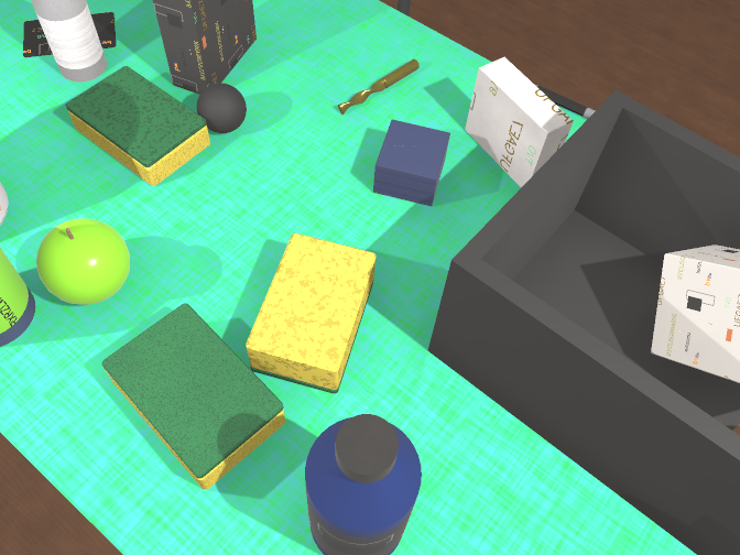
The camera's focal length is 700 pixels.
80 cm — is pixel (704, 221) closer than that to the camera?
=> Yes.
How far are the bottle located at (361, 486) and the sponge located at (139, 124) from each other?
=> 39 cm.
Can you tell me whether the sponge located at (139, 124) or the bottle located at (361, 486) is closer to the camera?
=> The bottle.
Which sits closer to the camera, pixel (667, 163) or pixel (43, 21), in this frame?
=> Pixel (667, 163).
Is distance camera to pixel (708, 97) smaller than 400 cm?
=> Yes.
How far is pixel (43, 21) from pixel (485, 322)?
=> 46 cm.
How far back from the lens is pixel (715, 152)?
=> 48 cm.
I want to know how far pixel (576, 457) is from the camera.
=> 47 cm.
